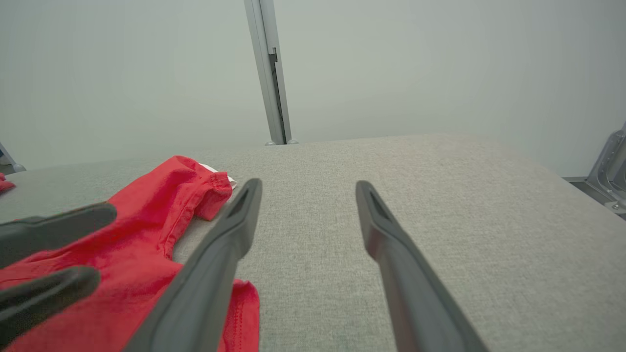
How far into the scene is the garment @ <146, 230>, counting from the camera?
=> 0.237 m
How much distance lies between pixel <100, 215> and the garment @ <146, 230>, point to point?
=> 0.159 m
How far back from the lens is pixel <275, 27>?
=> 0.572 m
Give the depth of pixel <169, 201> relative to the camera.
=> 0.255 m
